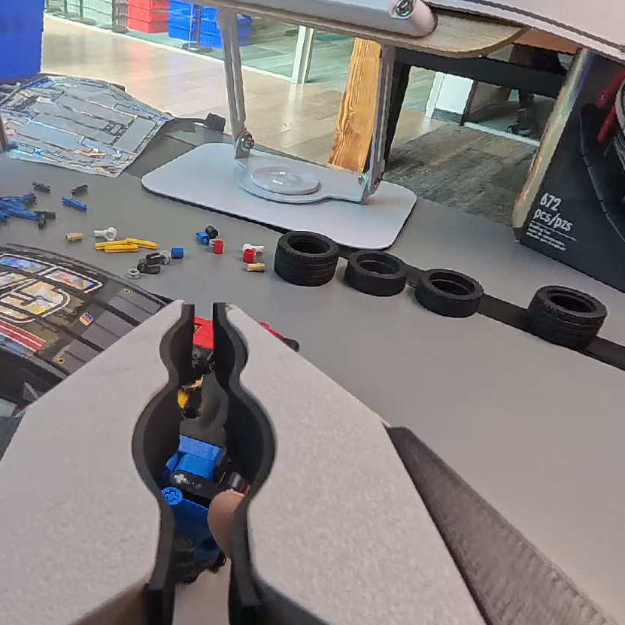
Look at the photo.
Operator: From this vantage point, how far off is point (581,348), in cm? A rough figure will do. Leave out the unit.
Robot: 42
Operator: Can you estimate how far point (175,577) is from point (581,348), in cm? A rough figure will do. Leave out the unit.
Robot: 31
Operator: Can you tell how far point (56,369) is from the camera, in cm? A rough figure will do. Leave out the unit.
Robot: 20
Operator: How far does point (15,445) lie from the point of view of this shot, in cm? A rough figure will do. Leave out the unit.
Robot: 8
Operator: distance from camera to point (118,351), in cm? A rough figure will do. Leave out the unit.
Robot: 11
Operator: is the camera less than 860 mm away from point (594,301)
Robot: Yes.
